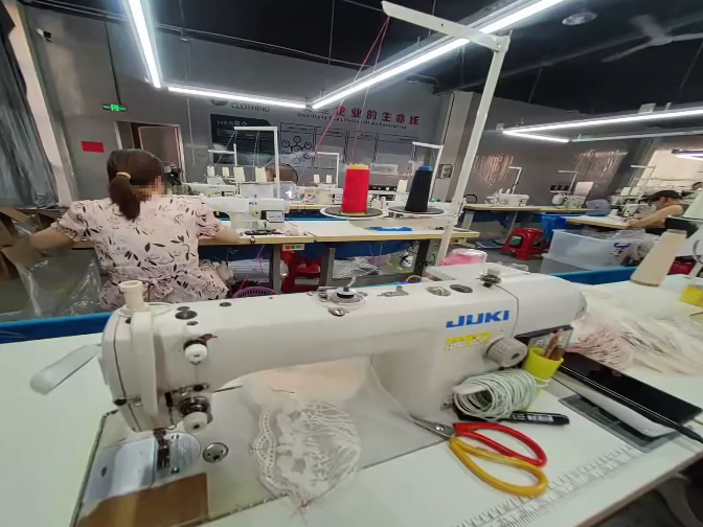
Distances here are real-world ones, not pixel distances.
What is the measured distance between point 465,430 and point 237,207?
4.752ft

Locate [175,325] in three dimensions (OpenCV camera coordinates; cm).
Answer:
(-13.8, 6.4, 24.2)

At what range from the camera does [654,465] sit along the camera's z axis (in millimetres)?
394

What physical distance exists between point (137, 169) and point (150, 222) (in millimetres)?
259

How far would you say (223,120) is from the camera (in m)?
5.331

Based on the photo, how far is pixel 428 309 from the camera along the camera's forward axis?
0.341m

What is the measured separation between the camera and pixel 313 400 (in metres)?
0.409

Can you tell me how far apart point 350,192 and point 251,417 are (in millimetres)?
473

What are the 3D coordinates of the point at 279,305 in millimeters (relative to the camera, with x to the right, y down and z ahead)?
(-68, 52, 295)

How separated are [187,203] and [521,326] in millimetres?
1055

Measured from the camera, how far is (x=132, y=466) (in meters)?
0.302

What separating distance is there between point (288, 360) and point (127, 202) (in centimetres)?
99.1

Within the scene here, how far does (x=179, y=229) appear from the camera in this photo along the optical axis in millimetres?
1024

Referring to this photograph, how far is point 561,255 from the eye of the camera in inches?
145.84

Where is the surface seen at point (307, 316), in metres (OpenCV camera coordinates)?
(-0.039, 0.060, 0.275)

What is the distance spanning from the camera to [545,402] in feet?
1.608

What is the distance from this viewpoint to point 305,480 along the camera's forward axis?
0.305m

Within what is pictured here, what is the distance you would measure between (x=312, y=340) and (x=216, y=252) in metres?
1.521
